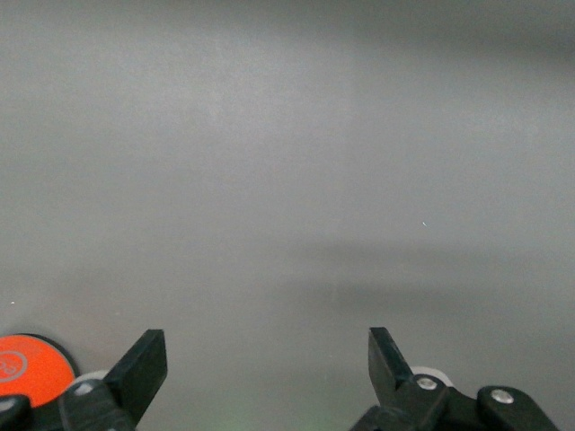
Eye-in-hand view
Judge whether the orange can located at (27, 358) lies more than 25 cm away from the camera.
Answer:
Yes
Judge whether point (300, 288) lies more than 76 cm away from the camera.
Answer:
No
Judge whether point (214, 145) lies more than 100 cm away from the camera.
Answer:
No
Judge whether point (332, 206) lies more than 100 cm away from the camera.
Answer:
No
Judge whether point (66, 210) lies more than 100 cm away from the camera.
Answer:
No
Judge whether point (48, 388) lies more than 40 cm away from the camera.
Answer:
Yes
